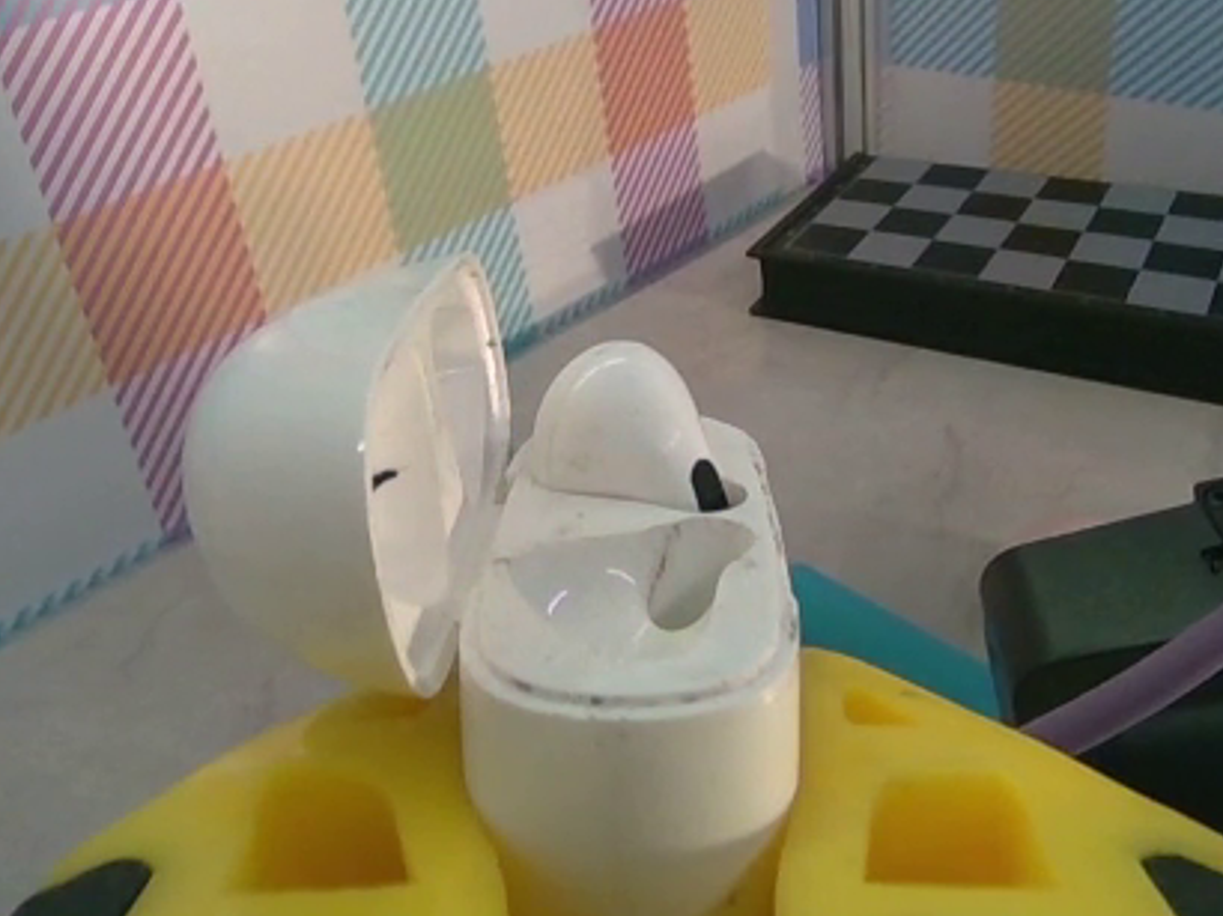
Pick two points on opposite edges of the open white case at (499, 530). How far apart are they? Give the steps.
Actual span ≈ 4.4 cm
Edge pixels: (300, 304), (771, 839)
Span in the image = √((771 - 300)² + (839 - 304)²) = 713 px
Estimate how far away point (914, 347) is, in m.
0.682
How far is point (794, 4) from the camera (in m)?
0.903
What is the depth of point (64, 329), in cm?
54.9
